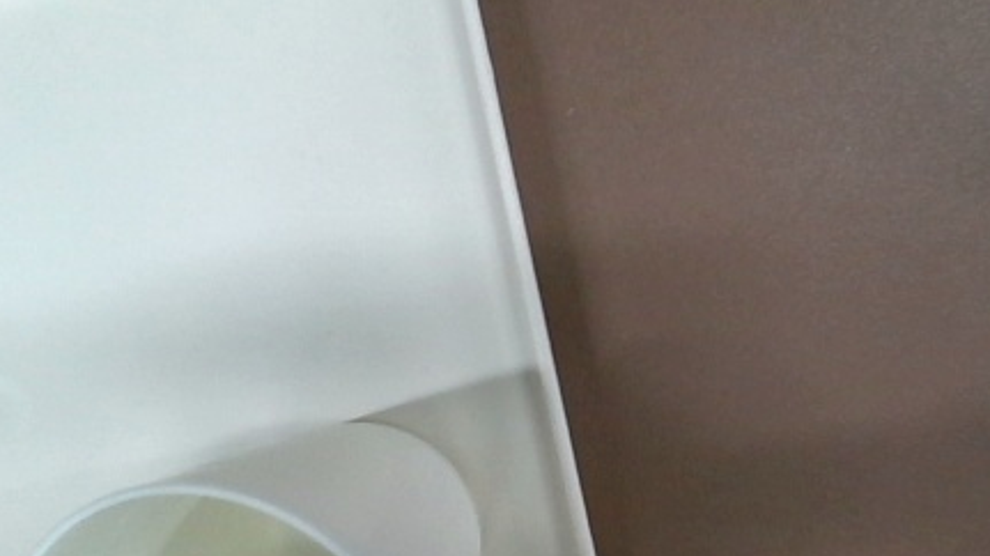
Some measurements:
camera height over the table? 21.1cm
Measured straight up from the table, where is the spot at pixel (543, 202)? 0.0cm
